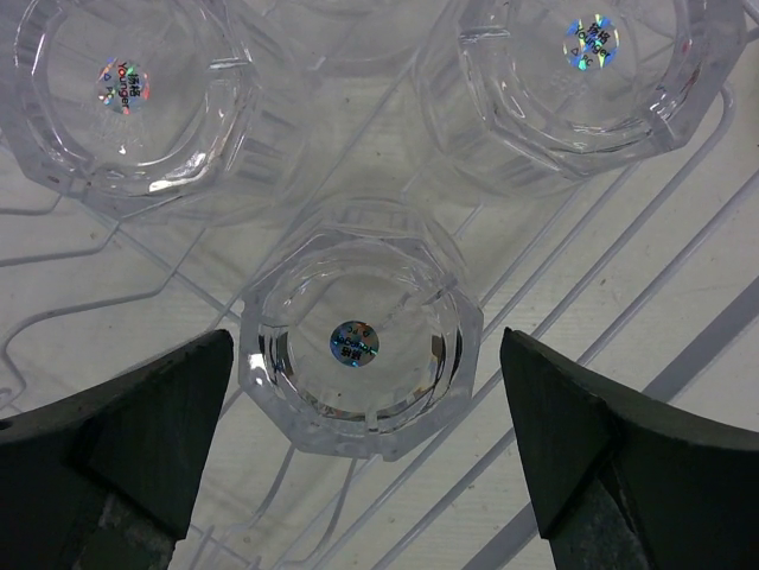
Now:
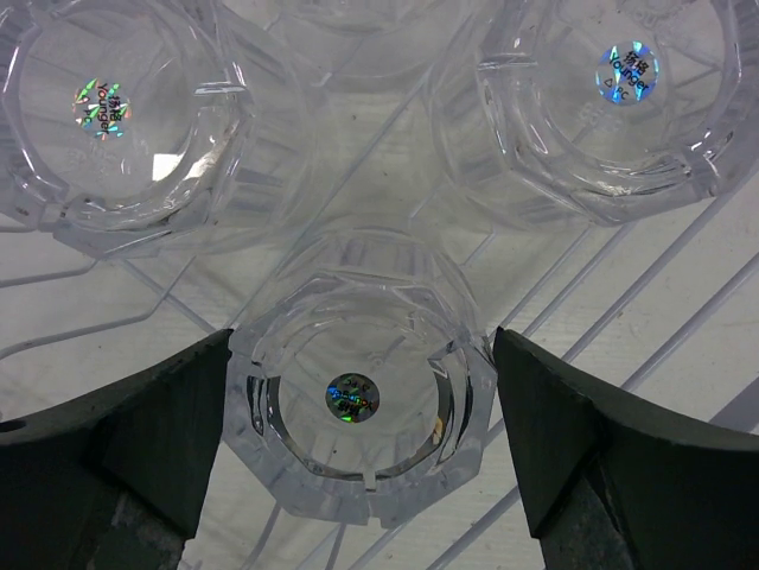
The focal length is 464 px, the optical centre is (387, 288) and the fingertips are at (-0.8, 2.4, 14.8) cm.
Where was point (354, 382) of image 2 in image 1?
[355, 329]
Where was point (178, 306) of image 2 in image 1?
[185, 283]
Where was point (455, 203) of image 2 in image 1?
[445, 177]
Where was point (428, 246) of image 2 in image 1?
[420, 214]
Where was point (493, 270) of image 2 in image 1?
[483, 242]
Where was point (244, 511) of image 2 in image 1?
[252, 481]
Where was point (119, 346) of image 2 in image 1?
[129, 325]
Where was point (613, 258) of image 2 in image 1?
[594, 228]
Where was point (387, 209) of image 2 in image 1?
[381, 185]
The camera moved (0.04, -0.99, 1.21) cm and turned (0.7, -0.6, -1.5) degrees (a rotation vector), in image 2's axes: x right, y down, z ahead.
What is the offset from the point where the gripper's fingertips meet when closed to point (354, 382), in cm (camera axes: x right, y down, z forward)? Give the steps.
In image 1: (355, 329)
Lens distortion: small
With the camera's turn undone = (355, 329) rotated by (-0.7, 0.6, 1.5) degrees = (359, 334)
Disparity in y = 334 - 382 = -48 px
Pixels from centre = 334 - 288 = 46 px
Depth = (focal length * move down - pixels from centre * move ahead) / disparity = (464 * (-0.99) - 46 * 1.21) / (-48) = (-459.36 - 55.66) / (-48) = -515.02 / (-48) = 10.7 cm
Right of the camera = (x - centre x) * depth / focal length = (354 - 387) * 10.7 / 464 = -0.8 cm
Down from the camera = (y - centre y) * depth / focal length = (382 - 288) * 10.7 / 464 = 2.2 cm
Offset = (right, down, depth) - fingertips = (-0.8, 2.2, 10.7) - (-0.8, 2.4, 14.8) = (0.0, -0.2, -4.1) cm
Between the fingers? no
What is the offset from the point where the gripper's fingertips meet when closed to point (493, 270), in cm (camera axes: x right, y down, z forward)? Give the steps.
In image 1: (483, 242)
Lens distortion: small
With the camera's turn undone = (483, 242) rotated by (-0.7, 0.6, 1.5) degrees = (489, 250)
Disparity in y = 250 - 270 = -20 px
Pixels from centre = 250 - 288 = -38 px
Depth = (focal length * move down - pixels from centre * move ahead) / disparity = (464 * (-0.99) - (-38) * 1.21) / (-20) = (-459.36 - (-45.98)) / (-20) = -413.38 / (-20) = 20.7 cm
Right of the camera = (x - centre x) * depth / focal length = (493 - 387) * 20.7 / 464 = 4.7 cm
Down from the camera = (y - centre y) * depth / focal length = (270 - 288) * 20.7 / 464 = -0.8 cm
Offset = (right, down, depth) - fingertips = (4.7, -0.8, 20.7) - (-0.8, 2.4, 14.8) = (5.5, -3.2, 5.9) cm
Between the fingers? no
